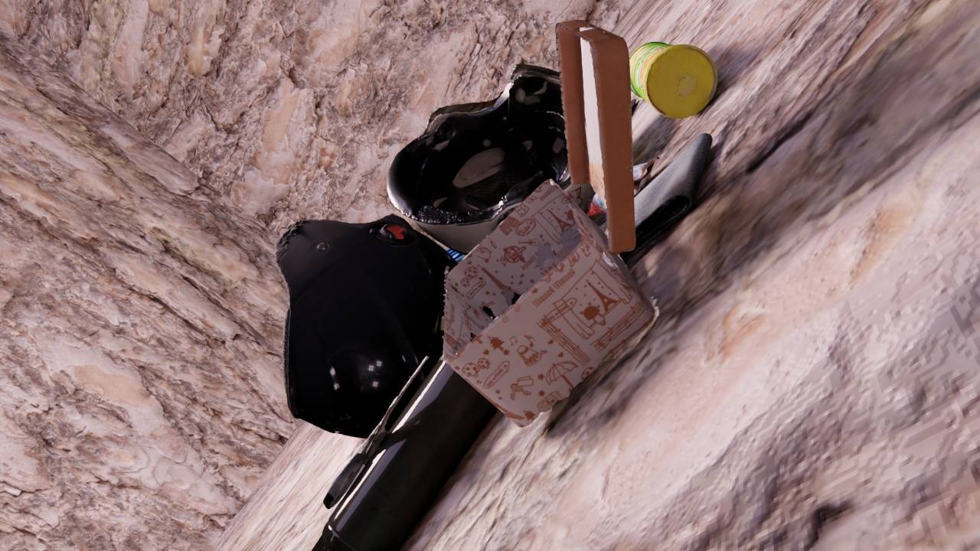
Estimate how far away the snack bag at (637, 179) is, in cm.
71.4
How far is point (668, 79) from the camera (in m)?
0.755
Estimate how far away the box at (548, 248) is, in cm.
51.3
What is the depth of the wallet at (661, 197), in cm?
60.1
